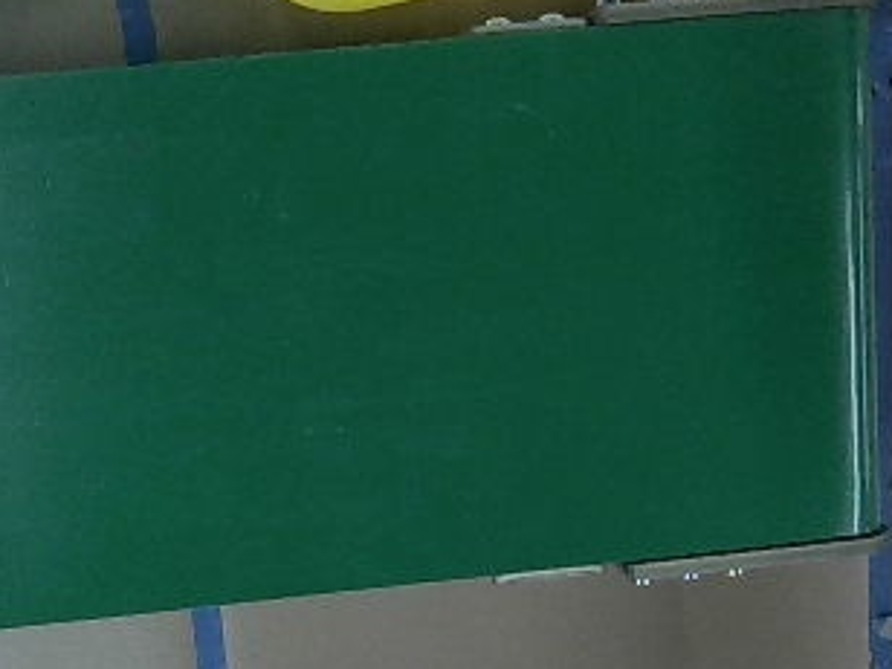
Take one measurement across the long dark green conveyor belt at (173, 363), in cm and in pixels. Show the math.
Physical span ~ 14.6 cm
Edge pixels: (147, 68), (194, 602)
Span in pixels = sqrt((194 - 147)**2 + (602 - 68)**2) = 536 px
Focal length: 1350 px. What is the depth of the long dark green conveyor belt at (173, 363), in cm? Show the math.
Distance = focal length * physical span / span in pixels = 1350 * 14.6 / 536 = 36.8 cm
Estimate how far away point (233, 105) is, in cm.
35.9
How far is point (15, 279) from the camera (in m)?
0.363
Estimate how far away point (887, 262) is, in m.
0.453
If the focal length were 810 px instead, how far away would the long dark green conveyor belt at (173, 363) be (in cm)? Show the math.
Distance = focal length * physical span / span in pixels = 810 * 14.6 / 536 = 22.1 cm
